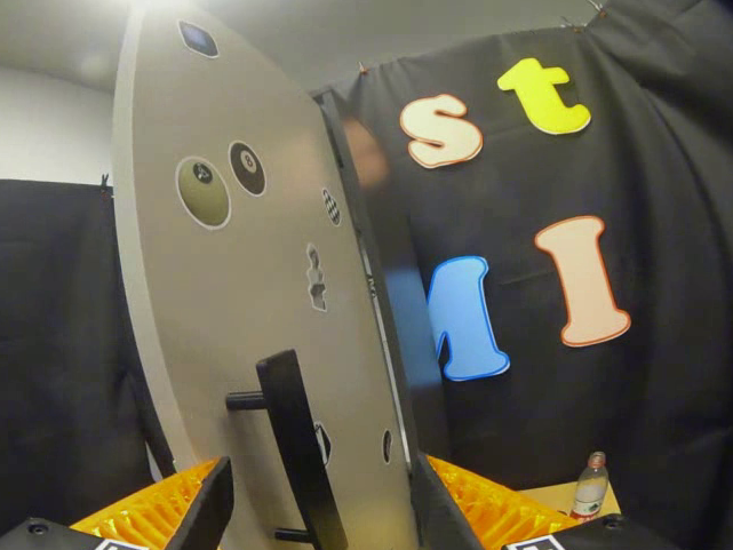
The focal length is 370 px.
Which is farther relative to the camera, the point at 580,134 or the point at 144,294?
the point at 580,134

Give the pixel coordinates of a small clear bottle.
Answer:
[590, 485]

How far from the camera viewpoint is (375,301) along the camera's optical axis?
49.1 cm

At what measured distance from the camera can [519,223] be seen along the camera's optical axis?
2.820 ft

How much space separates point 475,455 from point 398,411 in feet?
1.716

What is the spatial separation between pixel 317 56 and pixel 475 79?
68.6cm

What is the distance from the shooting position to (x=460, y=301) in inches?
34.43

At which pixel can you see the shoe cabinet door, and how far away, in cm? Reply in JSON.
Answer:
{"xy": [239, 323], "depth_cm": 21.3}

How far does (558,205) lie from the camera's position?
0.835 metres

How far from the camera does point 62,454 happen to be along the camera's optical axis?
70.4 cm

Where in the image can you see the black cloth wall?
(685, 265)

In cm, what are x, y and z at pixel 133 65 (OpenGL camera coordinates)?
(-13.6, 15.6, -16.2)

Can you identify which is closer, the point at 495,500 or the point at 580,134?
the point at 495,500

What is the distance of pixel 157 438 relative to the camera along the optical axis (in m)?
0.968

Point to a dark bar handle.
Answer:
(302, 454)

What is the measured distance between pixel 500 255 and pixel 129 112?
0.841 meters

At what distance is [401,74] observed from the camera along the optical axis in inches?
38.54

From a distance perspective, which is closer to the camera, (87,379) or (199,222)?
(199,222)

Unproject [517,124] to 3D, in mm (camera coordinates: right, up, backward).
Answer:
(409, 470, -874)

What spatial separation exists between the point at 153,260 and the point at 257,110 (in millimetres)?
237

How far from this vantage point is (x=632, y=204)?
770 mm
